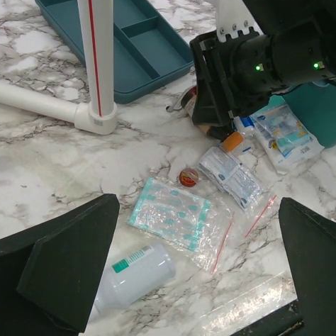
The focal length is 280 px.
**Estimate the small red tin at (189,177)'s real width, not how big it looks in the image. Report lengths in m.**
Something like 0.027 metres.

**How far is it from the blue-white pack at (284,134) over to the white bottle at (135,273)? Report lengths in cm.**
I get 28.9 centimetres.

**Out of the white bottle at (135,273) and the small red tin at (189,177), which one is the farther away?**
The more distant is the small red tin.

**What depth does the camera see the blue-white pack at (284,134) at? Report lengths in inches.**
Close to 16.8 inches.

